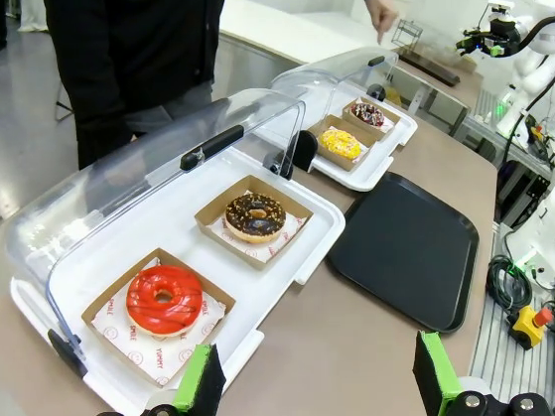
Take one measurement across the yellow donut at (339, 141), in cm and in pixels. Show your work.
True span ≈ 9.2 cm
Opposite edges: (322, 133), (360, 152)
Span in the image = sqrt((360 - 322)^2 + (152 - 133)^2) = 42 px
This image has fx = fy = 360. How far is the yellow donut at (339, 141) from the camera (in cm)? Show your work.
Distance from the camera = focal length * true span / span in the image = 360 * 9.2 / 42 = 78.9 cm
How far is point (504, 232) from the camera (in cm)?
104.8
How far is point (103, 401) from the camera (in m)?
0.339
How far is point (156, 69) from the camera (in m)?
0.607
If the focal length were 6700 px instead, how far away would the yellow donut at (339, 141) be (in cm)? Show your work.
Distance from the camera = focal length * true span / span in the image = 6700 * 9.2 / 42 = 1467.6 cm
